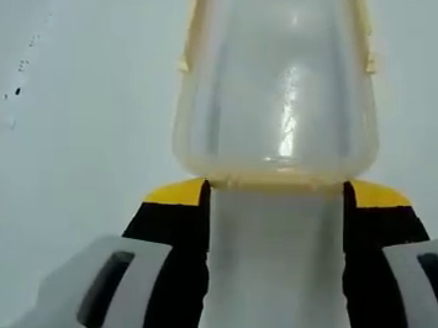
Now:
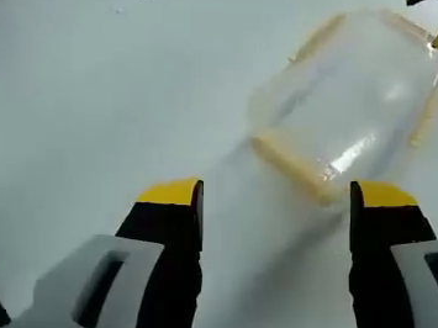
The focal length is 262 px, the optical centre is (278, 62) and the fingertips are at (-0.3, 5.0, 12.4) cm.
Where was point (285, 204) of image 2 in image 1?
[286, 212]
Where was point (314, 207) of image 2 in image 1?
[319, 197]
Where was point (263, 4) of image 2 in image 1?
[125, 19]
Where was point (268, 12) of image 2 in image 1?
[134, 25]
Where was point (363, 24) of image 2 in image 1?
out of view
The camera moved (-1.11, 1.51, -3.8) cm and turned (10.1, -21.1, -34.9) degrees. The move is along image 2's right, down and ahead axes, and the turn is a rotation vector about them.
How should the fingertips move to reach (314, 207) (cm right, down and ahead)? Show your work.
In image 1: (319, 197)
Lens distortion: too large to triangulate
Depth: about 18.7 cm
Right of the camera: about 2.9 cm
Down from the camera: about 11.8 cm
From the fingertips = (right, down, depth) - fingertips = (2.9, 11.8, 18.7) - (-0.3, 5.0, 12.4) = (3.2, 6.8, 6.3) cm
Between the fingers? no
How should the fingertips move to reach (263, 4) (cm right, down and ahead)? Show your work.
In image 1: (125, 19)
Lens distortion: too large to triangulate
Depth: about 35.3 cm
Right of the camera: about -2.1 cm
Down from the camera: about -8.0 cm
From the fingertips = (right, down, depth) - fingertips = (-2.1, -8.0, 35.3) - (-0.3, 5.0, 12.4) = (-1.8, -13.0, 22.9) cm
Between the fingers? no
